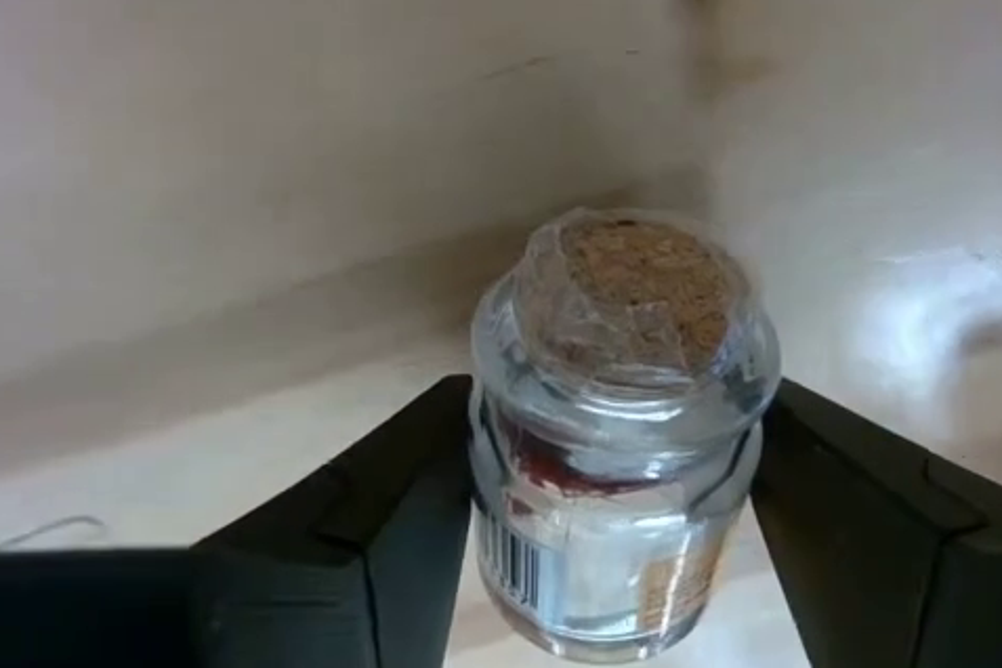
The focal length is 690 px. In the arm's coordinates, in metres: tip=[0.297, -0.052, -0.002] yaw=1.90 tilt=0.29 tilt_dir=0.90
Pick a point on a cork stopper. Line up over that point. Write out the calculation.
Cork stopper: at (652, 290)
Where the gripper would land: (621, 410)
Offset right in the picture ≈ -0.001 m
Offset up in the picture ≈ 0.031 m
Picture right, in the arm's axes = (cos(yaw), sin(yaw)) = (cos(1.90), sin(1.90)) = (-0.323, 0.946)
Picture up, in the arm's axes = (-sin(yaw), cos(yaw)) = (-0.946, -0.323)
Move = offset right · picture right + offset up · picture up = -0.001 · (-0.323, 0.946) + 0.031 · (-0.946, -0.323) = (-0.029, -0.011) m
Goal = tip + move = (0.297, -0.052) + (-0.029, -0.011) = (0.268, -0.063) m
Distance to move = √((-0.029)² + (-0.011)²) = 0.031 m
Lined up already (within 0.02 m)? 0.031 ≥ 0.02, so no
